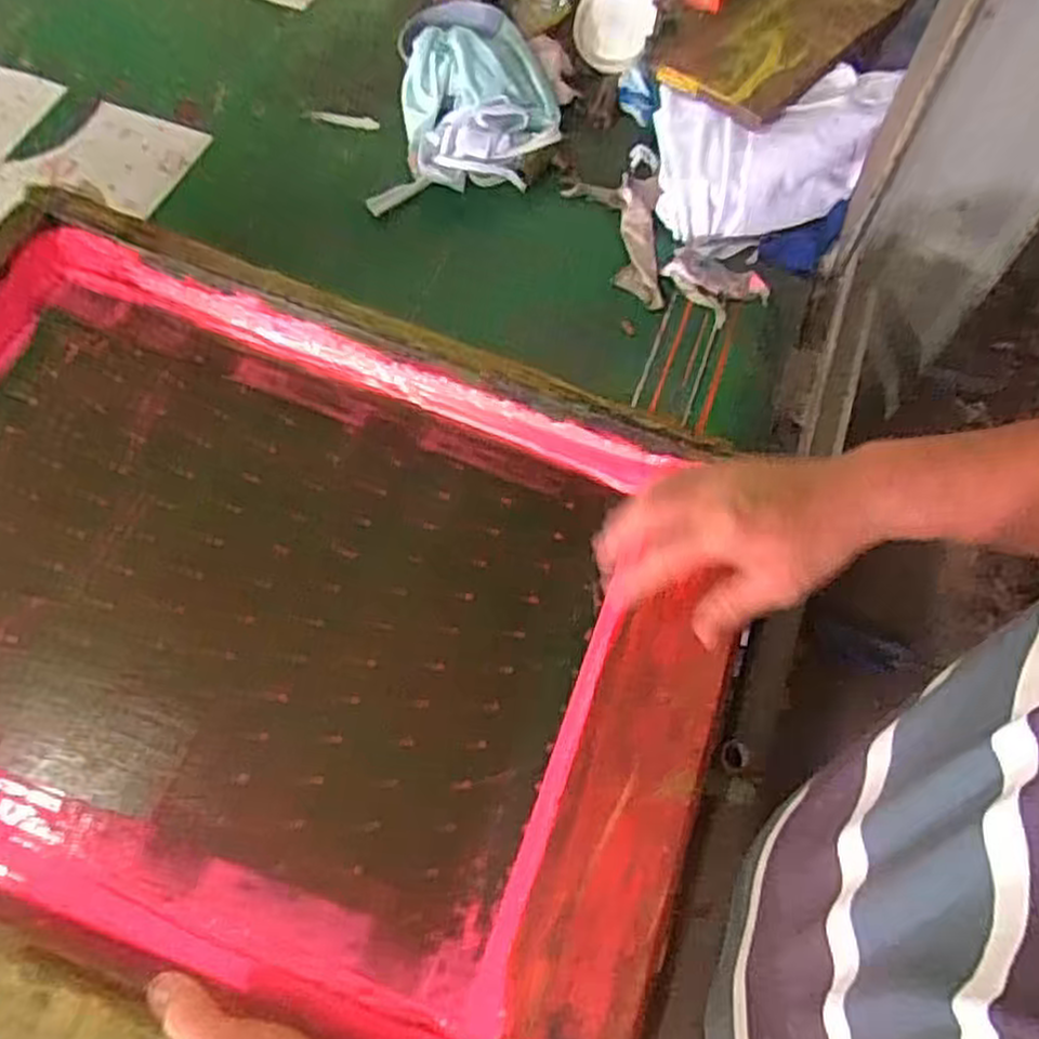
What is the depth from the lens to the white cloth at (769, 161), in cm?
78.4
